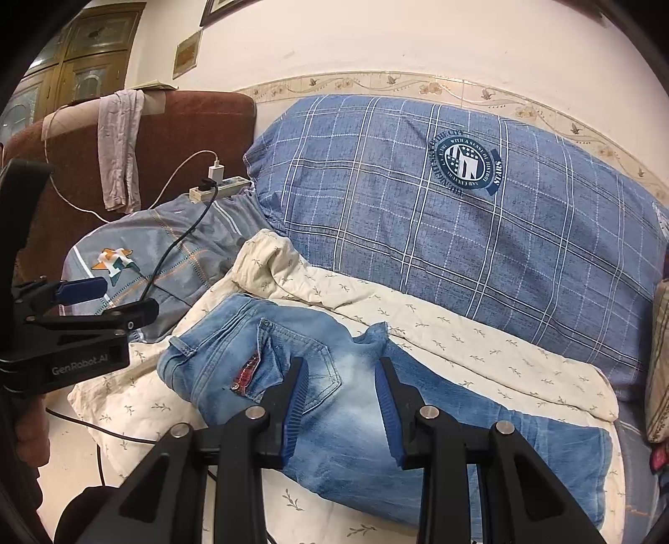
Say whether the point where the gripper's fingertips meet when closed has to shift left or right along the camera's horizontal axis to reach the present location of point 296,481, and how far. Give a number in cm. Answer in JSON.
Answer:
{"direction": "left", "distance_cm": 4.3}

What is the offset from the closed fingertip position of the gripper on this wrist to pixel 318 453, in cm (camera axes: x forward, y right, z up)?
(8.8, -2.1, -12.0)

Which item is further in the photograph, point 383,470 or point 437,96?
point 437,96

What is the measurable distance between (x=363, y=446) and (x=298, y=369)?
181 millimetres

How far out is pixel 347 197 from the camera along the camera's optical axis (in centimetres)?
51.7

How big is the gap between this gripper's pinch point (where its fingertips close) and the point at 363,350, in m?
0.176

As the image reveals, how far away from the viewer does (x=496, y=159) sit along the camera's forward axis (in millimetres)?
378

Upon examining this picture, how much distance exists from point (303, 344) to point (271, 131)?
63.7 cm

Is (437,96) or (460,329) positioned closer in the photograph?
(460,329)

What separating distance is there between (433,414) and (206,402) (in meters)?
0.240

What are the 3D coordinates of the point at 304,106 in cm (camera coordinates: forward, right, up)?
(54.8, -9.3, 50.2)

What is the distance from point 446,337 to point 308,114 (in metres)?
0.608

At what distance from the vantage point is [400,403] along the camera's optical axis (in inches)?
3.25

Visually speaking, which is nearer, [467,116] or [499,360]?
[499,360]

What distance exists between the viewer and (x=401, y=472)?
0.207 meters

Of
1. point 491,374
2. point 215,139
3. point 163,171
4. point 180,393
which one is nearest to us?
point 180,393

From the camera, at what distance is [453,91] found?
0.529m

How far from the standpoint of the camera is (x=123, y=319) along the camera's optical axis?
0.371 ft

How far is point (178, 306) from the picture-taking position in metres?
0.372

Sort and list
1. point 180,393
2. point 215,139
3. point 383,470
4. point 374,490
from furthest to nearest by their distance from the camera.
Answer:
point 215,139 > point 180,393 > point 383,470 > point 374,490

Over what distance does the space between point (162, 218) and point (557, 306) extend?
0.804 metres

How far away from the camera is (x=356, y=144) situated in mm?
494

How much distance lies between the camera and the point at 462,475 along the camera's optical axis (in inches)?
1.91

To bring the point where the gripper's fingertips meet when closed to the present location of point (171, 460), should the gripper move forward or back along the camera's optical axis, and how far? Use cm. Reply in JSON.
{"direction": "back", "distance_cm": 7.9}

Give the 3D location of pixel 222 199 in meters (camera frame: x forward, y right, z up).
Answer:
(0.578, -0.299, 0.244)

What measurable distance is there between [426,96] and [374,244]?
0.543 metres

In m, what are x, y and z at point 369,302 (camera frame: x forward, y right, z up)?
(0.473, 0.057, -0.014)
